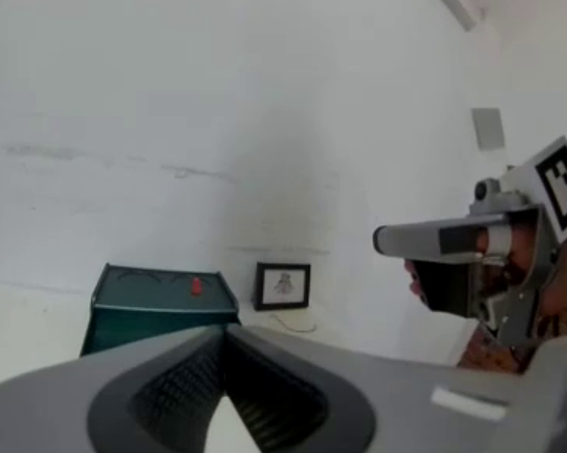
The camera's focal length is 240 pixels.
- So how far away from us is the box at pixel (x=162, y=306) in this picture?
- about 32.5 centimetres
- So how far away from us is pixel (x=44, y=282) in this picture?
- about 30.1 centimetres
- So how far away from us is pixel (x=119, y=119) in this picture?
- about 32.4 centimetres
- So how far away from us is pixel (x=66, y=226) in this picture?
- about 31.0 centimetres
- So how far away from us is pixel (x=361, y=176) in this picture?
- about 65.8 centimetres
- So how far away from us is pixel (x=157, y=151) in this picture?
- about 37.4 centimetres
